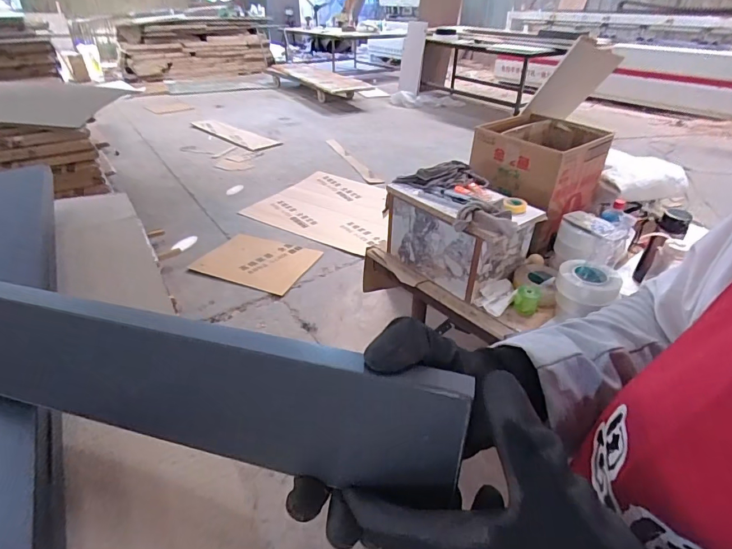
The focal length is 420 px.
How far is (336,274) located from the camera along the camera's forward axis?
89.06 inches

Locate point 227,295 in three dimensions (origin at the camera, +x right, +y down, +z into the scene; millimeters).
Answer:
(-683, 104, 2062)

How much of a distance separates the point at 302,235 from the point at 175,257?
29.34 inches

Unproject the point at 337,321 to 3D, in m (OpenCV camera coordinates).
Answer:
(-0.134, 0.219, 1.941)

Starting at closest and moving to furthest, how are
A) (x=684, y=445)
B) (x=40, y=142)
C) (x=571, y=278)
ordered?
(x=684, y=445)
(x=571, y=278)
(x=40, y=142)

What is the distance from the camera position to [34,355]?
28.2 cm

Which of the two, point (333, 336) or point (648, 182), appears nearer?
point (648, 182)

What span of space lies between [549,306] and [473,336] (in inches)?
8.68

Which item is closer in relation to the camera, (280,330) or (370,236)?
(280,330)

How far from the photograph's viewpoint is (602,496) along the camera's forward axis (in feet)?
0.706

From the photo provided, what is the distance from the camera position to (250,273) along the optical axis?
2.226 metres

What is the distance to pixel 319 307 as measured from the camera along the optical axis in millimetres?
2026

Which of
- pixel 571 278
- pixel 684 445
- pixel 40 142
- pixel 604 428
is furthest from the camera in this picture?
pixel 40 142

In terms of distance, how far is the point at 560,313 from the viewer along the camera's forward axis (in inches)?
44.13

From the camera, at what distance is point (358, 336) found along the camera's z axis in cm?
186.3

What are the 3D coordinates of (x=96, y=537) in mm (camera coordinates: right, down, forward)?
(-161, 157, 251)

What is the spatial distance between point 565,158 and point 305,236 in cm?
172.4

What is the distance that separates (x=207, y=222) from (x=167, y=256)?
1.722 ft

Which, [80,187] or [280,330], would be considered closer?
[280,330]

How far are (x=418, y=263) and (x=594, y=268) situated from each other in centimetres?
46.2

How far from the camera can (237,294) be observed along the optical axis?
2078 mm

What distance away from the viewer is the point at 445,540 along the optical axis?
0.572 feet

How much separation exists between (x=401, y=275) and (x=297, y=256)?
123.2cm
